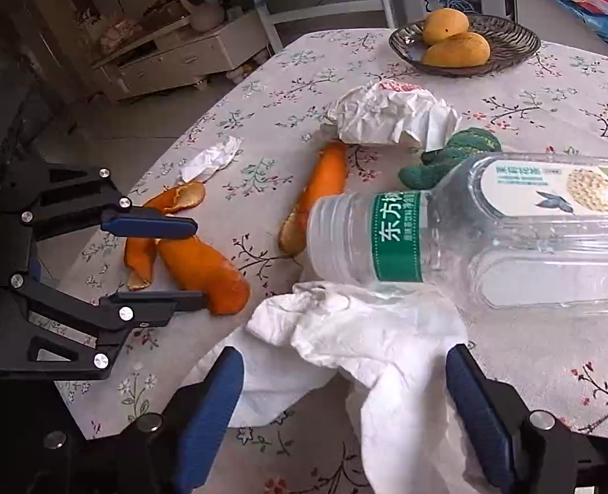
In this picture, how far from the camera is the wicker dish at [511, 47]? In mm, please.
262 mm
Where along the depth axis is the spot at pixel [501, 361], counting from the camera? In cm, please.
12.5 cm
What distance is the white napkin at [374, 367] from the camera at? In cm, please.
10.2 cm
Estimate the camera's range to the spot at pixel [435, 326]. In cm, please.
12.4 cm
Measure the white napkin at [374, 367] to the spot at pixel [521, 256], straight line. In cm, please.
6.6 cm
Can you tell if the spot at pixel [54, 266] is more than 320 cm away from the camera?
no
